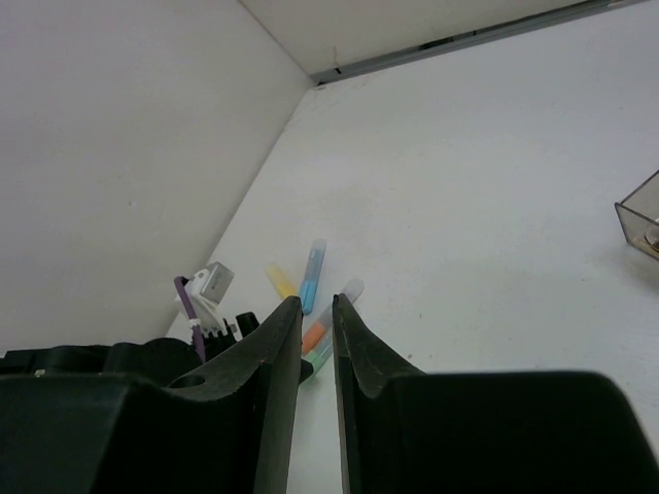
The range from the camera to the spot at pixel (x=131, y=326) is 77.0 centimeters.
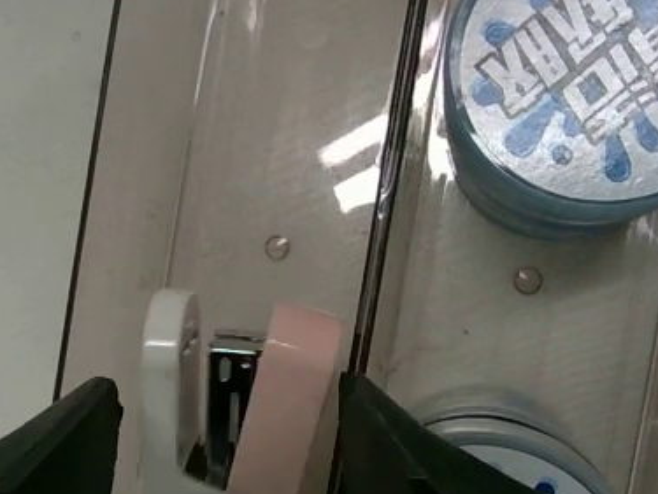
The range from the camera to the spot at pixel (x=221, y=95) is 23.8 centimeters.
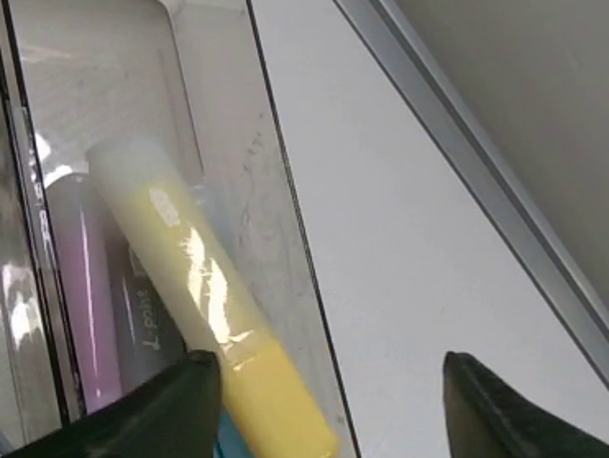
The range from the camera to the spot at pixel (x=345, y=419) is 19.9 centimeters.
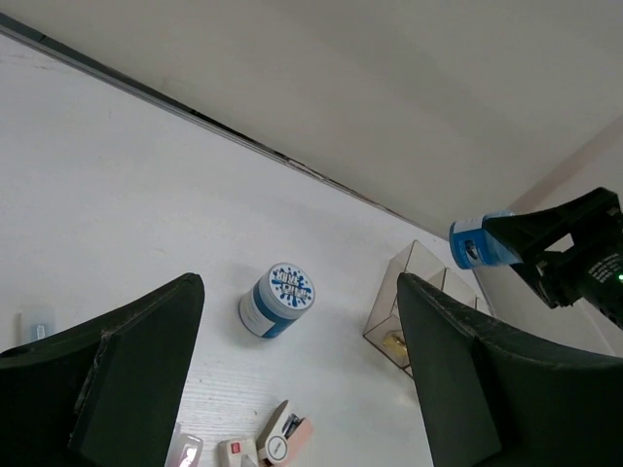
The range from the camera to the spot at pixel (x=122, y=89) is 56.9 centimeters.
